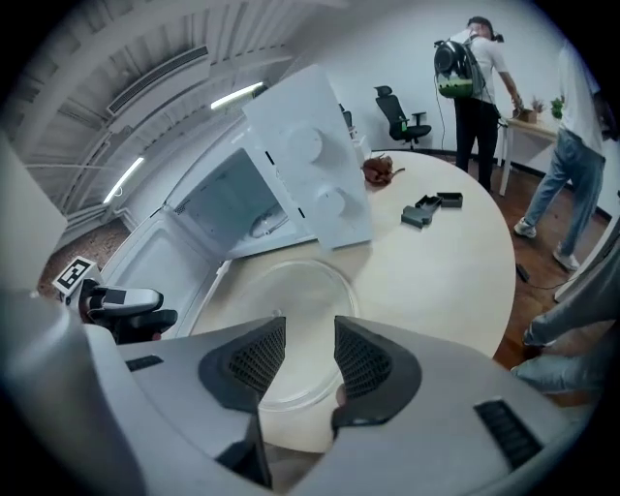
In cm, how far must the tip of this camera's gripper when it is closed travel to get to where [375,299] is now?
13.0

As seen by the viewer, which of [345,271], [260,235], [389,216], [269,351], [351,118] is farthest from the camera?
[351,118]

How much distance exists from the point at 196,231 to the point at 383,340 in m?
0.467

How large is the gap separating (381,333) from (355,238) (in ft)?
0.597

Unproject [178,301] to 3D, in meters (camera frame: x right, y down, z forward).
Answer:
(-0.319, 0.136, 0.278)

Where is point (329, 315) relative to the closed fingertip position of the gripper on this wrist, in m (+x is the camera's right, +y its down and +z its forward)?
(0.038, 0.047, 0.094)

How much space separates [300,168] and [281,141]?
0.039 meters

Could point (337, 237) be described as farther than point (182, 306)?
No

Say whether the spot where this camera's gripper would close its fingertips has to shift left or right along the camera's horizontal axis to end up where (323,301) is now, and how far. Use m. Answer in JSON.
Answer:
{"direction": "right", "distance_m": 0.030}

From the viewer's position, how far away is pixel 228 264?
0.437 m

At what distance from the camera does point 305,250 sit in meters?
0.322

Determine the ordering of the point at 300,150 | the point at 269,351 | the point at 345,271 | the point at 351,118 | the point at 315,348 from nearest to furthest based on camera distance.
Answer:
the point at 269,351 < the point at 300,150 < the point at 315,348 < the point at 345,271 < the point at 351,118

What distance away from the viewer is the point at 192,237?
342 millimetres

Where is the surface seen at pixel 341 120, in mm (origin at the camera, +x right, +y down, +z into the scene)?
(34, -131, 122)

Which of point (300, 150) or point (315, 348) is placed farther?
point (315, 348)

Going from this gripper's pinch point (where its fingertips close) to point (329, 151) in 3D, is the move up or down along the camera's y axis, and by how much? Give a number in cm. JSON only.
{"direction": "up", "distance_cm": 16.1}

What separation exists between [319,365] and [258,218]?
43.5cm

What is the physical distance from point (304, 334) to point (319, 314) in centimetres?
3.7

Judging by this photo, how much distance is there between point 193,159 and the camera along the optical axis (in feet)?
0.654

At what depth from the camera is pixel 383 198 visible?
32.5cm

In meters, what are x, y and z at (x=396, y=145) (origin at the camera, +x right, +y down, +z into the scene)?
(1.567, -1.795, 2.057)

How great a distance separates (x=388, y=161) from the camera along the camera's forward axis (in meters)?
0.386

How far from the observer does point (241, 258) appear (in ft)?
1.397

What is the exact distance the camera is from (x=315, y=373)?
0.151 meters

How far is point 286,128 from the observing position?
0.442 feet

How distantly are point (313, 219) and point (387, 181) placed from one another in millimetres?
285

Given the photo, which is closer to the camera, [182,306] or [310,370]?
[310,370]
